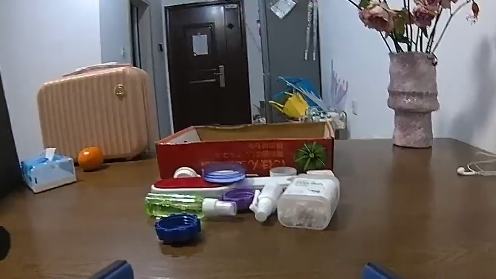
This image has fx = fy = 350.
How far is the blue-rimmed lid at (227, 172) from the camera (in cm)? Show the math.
Real size ≈ 6.9 cm
Opposite edges: (201, 172), (245, 172)
Size in pixels = 245 − 201 = 44 px
Distance from the camera = focal length × real size / size in pixels = 350 × 6.9 / 44 = 54.9 cm
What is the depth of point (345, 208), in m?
0.465
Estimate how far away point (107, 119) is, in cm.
82.6
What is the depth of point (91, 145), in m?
0.842
